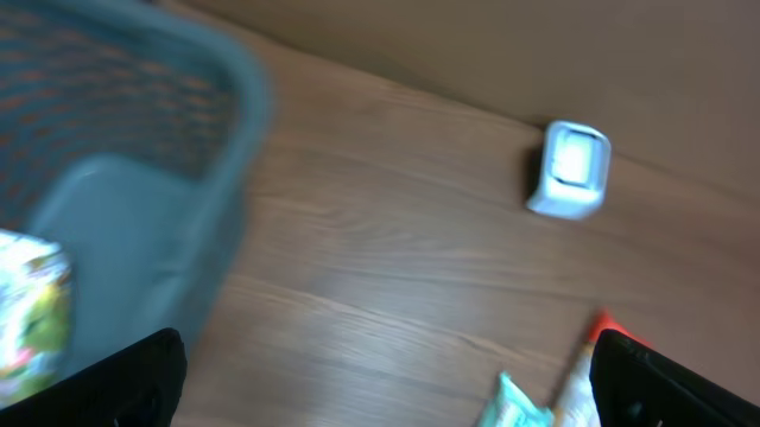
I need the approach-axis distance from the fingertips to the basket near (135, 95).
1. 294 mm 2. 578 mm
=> 1
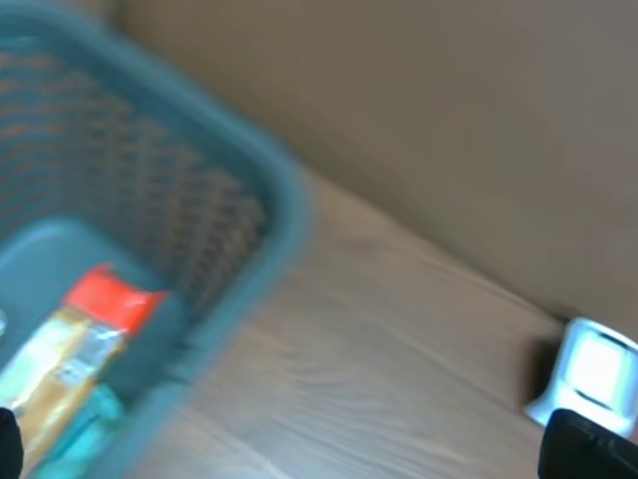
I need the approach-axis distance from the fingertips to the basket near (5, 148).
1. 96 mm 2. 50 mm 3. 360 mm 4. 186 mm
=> 3
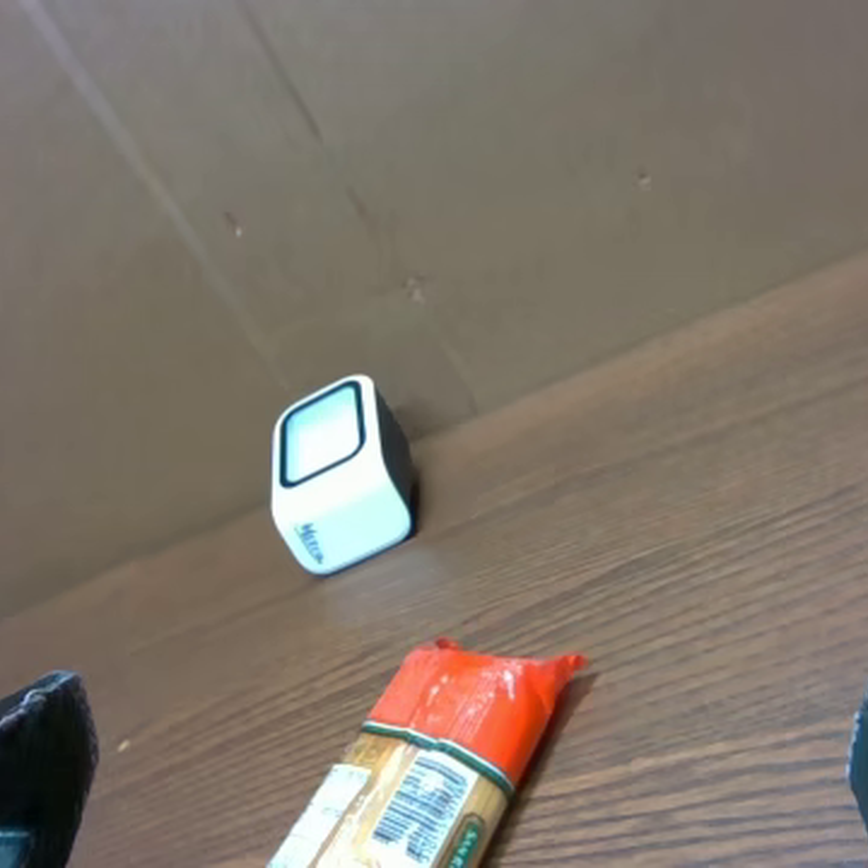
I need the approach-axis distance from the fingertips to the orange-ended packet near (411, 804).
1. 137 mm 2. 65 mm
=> 1
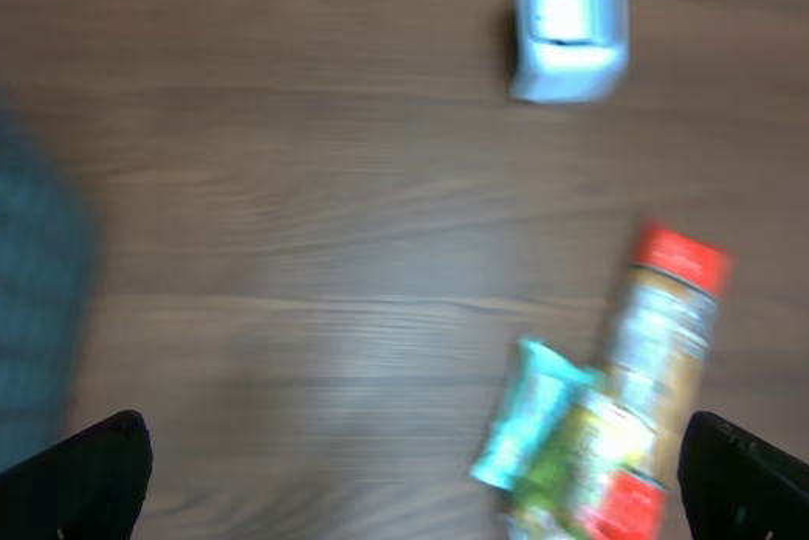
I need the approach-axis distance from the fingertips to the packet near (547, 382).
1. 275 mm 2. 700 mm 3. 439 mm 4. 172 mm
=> 1
